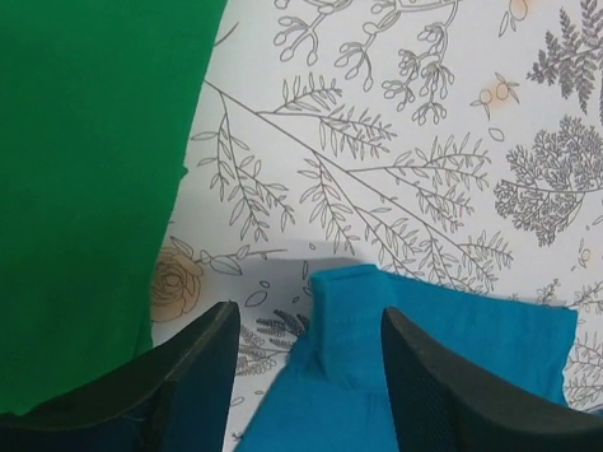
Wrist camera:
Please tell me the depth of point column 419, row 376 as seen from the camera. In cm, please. roughly 9 cm
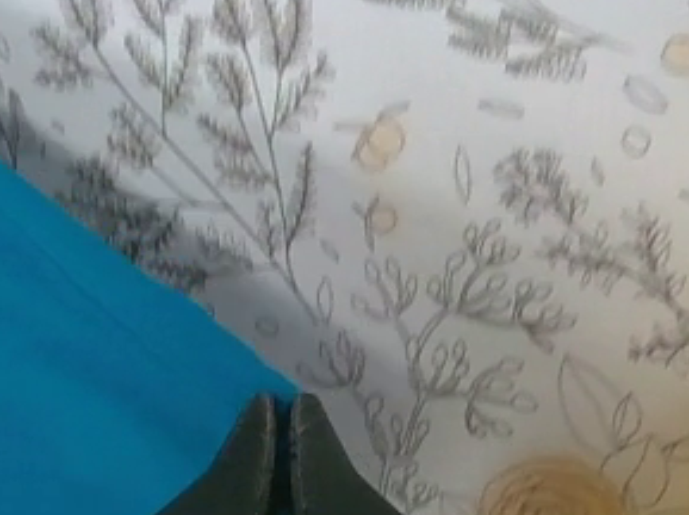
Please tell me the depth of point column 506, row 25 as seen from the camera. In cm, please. roughly 24 cm
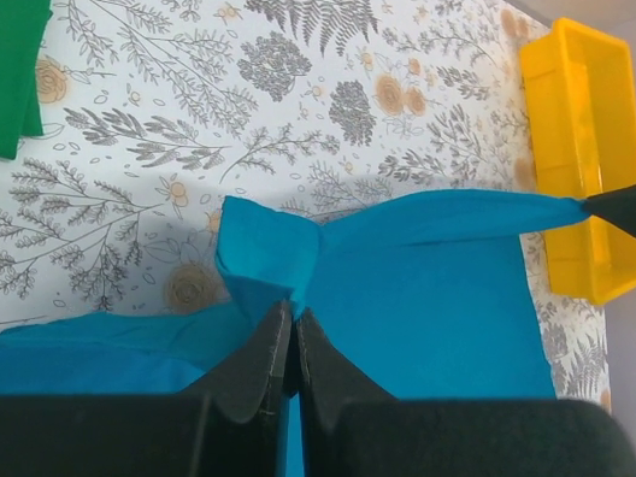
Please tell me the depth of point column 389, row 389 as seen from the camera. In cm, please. roughly 44 cm
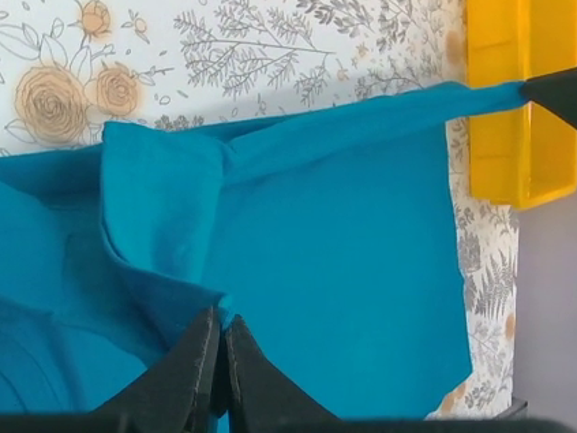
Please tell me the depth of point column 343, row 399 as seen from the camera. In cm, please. roughly 47 cm
